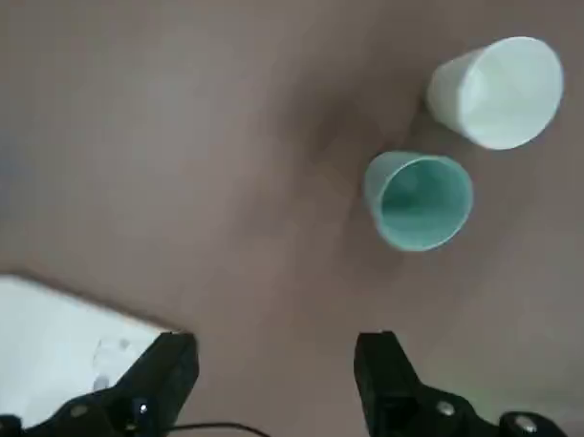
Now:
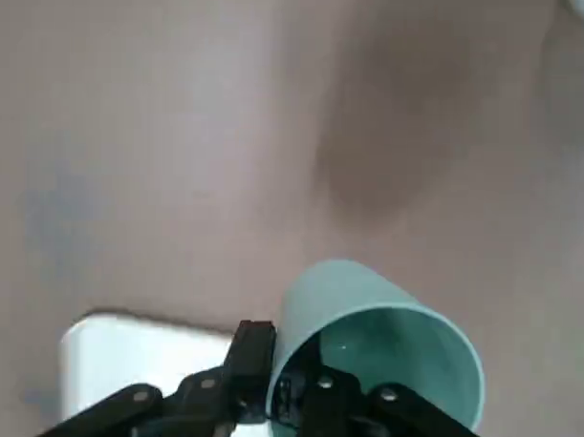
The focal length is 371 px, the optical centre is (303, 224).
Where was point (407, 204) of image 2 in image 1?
[305, 223]
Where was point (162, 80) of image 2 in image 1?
[129, 84]
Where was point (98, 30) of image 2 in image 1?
[87, 34]
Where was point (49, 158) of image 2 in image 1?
[11, 122]
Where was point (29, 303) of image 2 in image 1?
out of view
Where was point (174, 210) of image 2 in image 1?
[114, 189]
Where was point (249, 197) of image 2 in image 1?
[181, 192]
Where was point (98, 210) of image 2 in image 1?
[45, 175]
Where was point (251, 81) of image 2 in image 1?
[202, 103]
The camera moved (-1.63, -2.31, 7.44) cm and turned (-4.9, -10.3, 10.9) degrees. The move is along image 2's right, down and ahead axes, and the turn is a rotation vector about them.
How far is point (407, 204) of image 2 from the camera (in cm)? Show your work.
In image 1: (305, 223)
Lens distortion: small
Without the rotation = (305, 223) rotated by (4.9, 10.3, -10.9) degrees = (369, 184)
Parallax in x = 369 − 407 = -38 px
Pixels from centre = 369 − 303 = 66 px
Depth = (focal length × move right − pixels from centre × move ahead) ÷ parallax = (371 × (-1.63) − 66 × 7.44) ÷ (-38) = (-604.73 − 491.04) ÷ (-38) = -1095.77 ÷ (-38) = 28.8 cm
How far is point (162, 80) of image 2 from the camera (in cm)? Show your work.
In image 1: (129, 84)
Lens distortion: small
Without the rotation = (129, 84) rotated by (4.9, 10.3, -10.9) degrees = (176, 87)
Parallax in x = 176 − 162 = 14 px
Pixels from centre = 176 − 303 = -127 px
Depth = (focal length × move right − pixels from centre × move ahead) ÷ parallax = (371 × (-1.63) − (-127) × 7.44) ÷ 14 = (-604.73 − (-944.88)) ÷ 14 = 340.15 ÷ 14 = 24.3 cm
